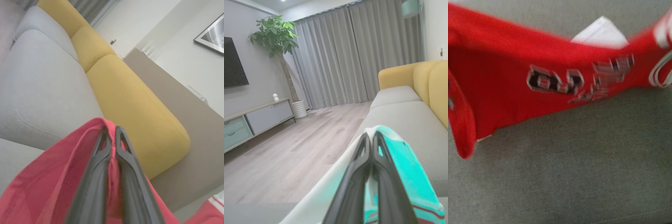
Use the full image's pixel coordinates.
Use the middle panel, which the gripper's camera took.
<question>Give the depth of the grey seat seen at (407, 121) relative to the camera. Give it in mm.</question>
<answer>903mm</answer>
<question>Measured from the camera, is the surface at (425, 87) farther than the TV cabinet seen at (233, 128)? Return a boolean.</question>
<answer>False</answer>
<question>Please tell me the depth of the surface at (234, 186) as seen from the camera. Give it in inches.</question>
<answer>59.0in</answer>
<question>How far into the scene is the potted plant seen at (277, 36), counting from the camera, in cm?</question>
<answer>315.0cm</answer>
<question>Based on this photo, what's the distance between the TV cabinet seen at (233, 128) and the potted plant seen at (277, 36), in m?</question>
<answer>1.853m</answer>
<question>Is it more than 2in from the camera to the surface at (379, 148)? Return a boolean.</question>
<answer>True</answer>
